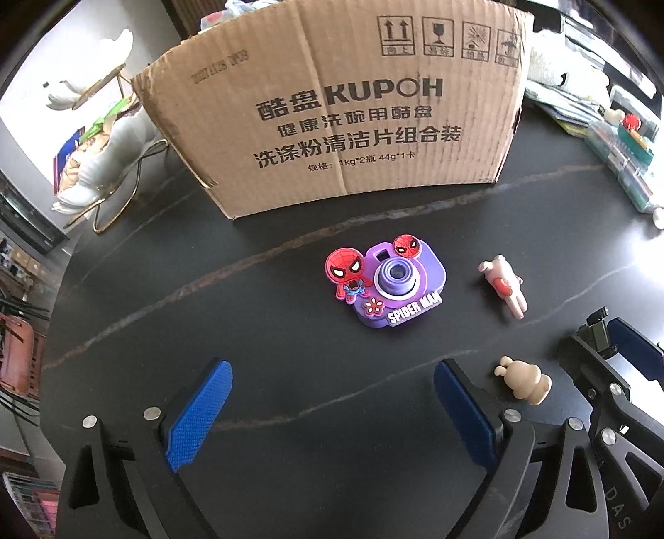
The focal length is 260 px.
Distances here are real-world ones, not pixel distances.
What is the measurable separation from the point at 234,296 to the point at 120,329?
0.491 ft

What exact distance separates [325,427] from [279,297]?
8.7 cm

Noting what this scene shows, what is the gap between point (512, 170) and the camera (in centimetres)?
17.4

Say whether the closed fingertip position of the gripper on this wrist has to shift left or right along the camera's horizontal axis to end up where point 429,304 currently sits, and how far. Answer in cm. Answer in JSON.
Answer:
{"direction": "right", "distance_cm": 5.0}

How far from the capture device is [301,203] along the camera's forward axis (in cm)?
19.9

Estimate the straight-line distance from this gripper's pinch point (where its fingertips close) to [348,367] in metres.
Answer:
0.016

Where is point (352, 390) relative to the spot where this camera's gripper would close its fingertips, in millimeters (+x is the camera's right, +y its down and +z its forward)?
(11, 22, 3)

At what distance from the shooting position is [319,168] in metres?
0.161

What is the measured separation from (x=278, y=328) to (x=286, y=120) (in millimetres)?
128

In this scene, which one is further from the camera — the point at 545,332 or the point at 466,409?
the point at 545,332

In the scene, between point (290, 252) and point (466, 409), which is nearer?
point (466, 409)

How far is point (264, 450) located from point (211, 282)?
130 mm

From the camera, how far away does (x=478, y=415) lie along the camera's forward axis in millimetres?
71

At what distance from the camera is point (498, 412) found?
0.221 feet

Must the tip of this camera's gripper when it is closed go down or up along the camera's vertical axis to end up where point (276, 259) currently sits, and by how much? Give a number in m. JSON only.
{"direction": "up", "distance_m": 0.055}

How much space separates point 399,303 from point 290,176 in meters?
0.113

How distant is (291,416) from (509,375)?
124mm

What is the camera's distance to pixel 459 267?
0.150 m

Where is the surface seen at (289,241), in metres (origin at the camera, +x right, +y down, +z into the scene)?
(-0.032, -0.035, 0.186)

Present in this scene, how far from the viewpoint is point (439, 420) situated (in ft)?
0.381

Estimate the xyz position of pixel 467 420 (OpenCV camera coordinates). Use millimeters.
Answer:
(51, 50, 78)

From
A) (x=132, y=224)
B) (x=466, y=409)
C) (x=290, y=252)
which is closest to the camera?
(x=466, y=409)

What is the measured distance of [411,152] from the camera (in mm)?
148

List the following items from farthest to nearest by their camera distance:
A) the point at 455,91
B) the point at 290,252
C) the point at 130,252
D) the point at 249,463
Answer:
the point at 130,252 > the point at 290,252 > the point at 249,463 > the point at 455,91

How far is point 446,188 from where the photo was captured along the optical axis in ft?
0.585

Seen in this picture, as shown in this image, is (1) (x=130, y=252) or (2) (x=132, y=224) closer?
(1) (x=130, y=252)

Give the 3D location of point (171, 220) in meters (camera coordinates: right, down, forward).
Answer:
(-0.179, -0.076, 0.237)
